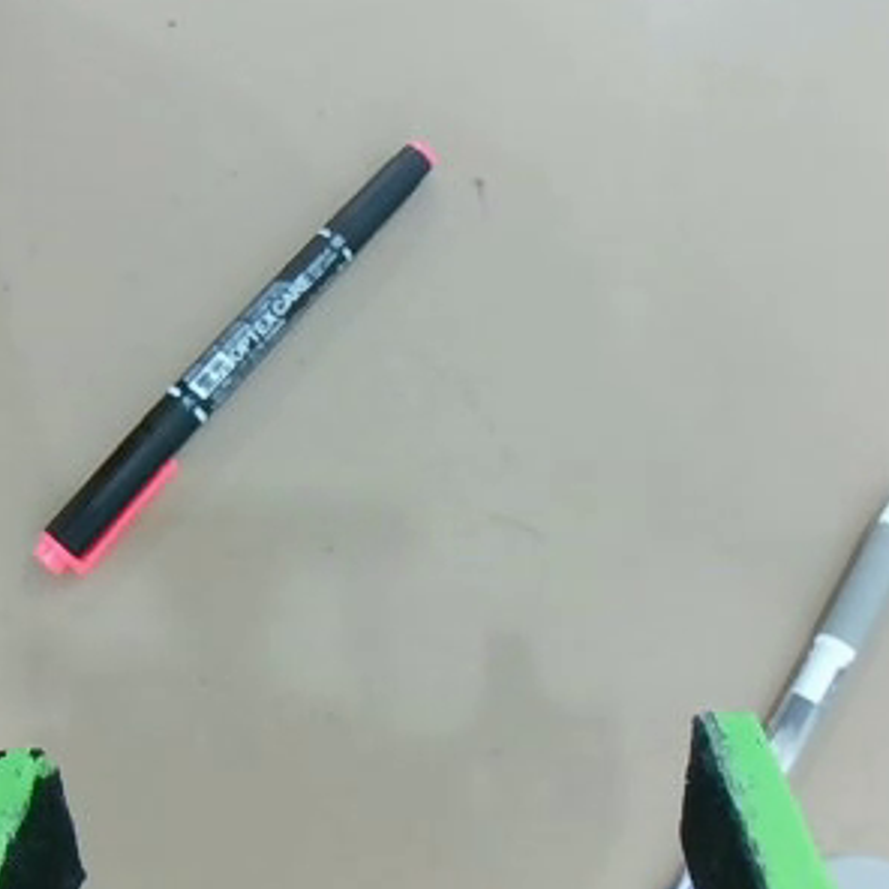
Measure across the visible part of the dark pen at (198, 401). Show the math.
Actual size ≈ 13.0 cm
Endpoints: (47, 570), (422, 151)
Size in pixels = √((422 - 47)² + (570 - 151)²) = 562 px
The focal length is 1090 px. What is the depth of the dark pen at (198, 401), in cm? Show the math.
Depth = focal length × actual size / size in pixels = 1090 × 13.0 / 562 = 25.2 cm
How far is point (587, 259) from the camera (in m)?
0.264
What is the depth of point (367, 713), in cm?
24.7
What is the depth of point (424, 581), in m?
0.252
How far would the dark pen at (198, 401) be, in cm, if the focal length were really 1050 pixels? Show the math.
Depth = focal length × actual size / size in pixels = 1050 × 13.0 / 562 = 24.3 cm
